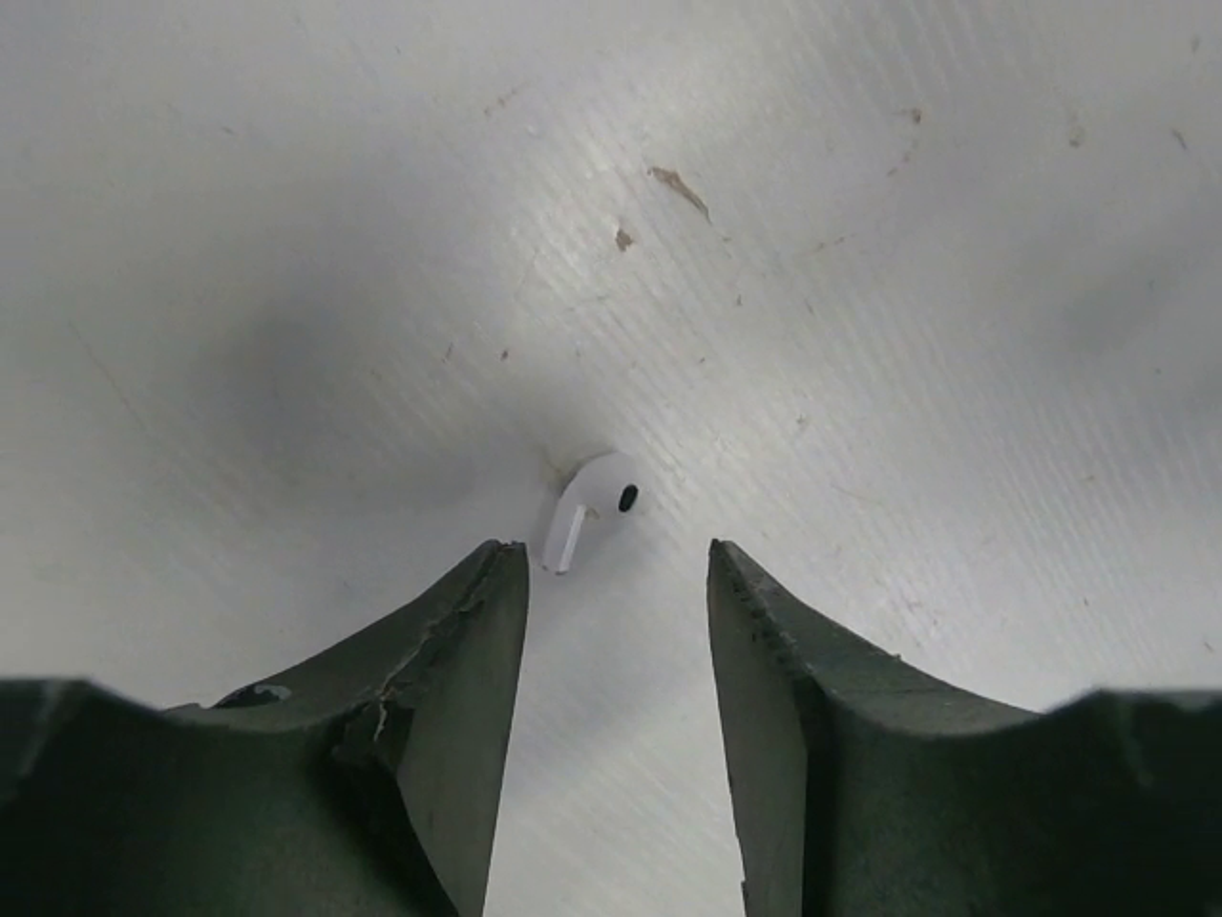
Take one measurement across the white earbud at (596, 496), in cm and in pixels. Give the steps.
True span ≈ 2.8 cm
Edges: (544, 548), (631, 463)
Span in the image = √((631 - 544)² + (548 - 463)²) = 122 px
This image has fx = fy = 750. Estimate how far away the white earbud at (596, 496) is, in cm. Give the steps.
Depth = focal length · true span / span in the image = 750 · 2.8 / 122 = 17.2 cm
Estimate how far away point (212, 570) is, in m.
0.16
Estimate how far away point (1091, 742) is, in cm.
3.3
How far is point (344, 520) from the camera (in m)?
0.16
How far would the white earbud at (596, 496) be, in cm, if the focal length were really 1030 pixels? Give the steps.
Depth = focal length · true span / span in the image = 1030 · 2.8 / 122 = 23.6 cm
